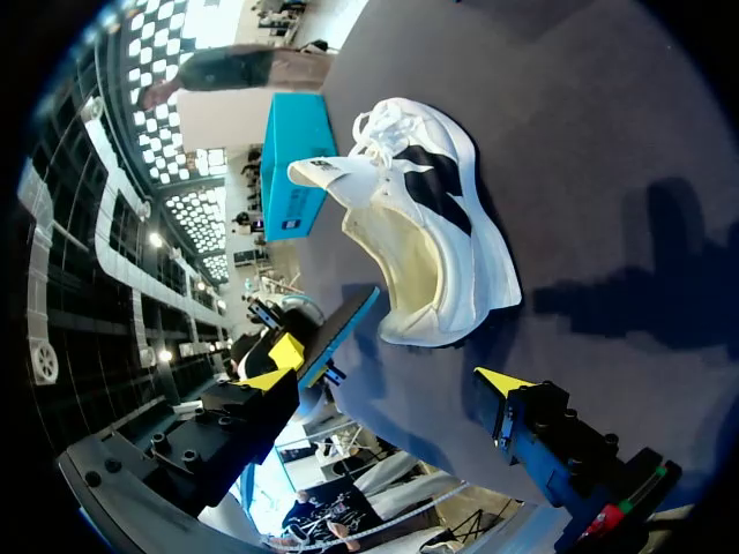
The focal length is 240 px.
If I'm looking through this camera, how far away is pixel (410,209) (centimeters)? Around 16.8 cm.
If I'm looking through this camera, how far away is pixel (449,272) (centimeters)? Around 16.7 cm.
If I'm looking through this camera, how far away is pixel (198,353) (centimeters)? Around 541.1 cm.
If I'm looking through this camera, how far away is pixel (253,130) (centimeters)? Around 409.2 cm.
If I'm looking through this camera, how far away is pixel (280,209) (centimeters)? Around 56.1 cm.
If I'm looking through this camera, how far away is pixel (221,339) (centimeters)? Around 625.3 cm.
